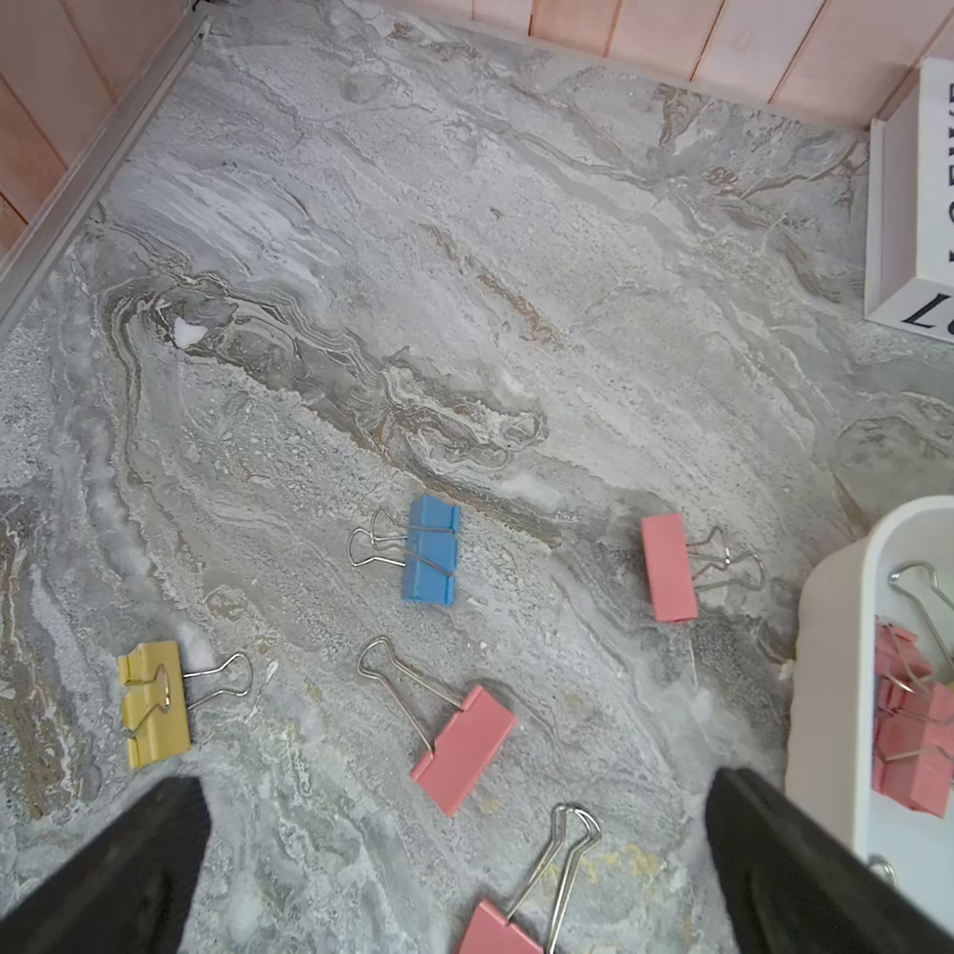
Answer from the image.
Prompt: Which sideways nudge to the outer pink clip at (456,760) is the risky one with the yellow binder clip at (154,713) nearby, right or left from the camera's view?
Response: left

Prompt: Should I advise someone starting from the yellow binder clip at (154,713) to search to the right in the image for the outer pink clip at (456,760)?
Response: yes

